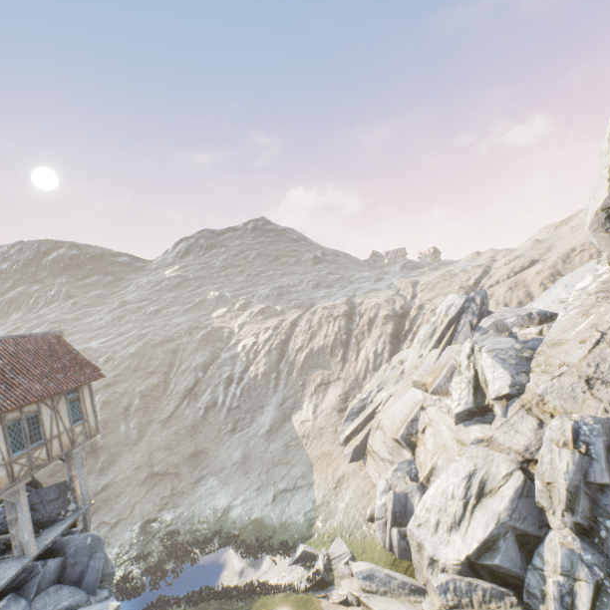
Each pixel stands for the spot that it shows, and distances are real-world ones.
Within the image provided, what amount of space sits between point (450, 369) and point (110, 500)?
29.8m

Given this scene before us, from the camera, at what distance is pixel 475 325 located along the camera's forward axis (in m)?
23.9

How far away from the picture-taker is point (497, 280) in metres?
40.4

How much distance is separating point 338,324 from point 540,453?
33182mm

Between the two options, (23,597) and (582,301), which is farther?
(582,301)

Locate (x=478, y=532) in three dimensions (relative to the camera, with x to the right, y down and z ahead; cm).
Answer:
(707, 930, 1302)

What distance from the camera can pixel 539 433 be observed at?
14.7m

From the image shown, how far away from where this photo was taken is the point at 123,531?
23.7 metres

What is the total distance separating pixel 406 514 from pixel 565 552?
850 centimetres

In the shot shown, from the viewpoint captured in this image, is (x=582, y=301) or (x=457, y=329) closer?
(x=582, y=301)

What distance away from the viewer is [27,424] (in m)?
13.4

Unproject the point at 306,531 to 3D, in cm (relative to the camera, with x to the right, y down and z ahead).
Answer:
(8, 1444, 2020)

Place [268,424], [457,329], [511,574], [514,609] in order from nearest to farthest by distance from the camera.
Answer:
[514,609] → [511,574] → [457,329] → [268,424]

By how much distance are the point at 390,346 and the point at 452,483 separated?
2194cm

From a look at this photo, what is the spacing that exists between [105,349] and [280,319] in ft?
98.6

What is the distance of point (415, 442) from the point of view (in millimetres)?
21344

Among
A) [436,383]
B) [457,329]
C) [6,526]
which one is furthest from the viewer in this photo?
[457,329]

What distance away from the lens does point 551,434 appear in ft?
42.5

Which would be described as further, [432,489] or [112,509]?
[112,509]

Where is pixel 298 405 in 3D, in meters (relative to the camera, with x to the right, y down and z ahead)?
(-0.74, 11.02, 34.85)

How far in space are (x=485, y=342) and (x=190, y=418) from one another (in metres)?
30.8

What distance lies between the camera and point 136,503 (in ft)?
85.6

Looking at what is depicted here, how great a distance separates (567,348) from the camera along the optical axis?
630 inches
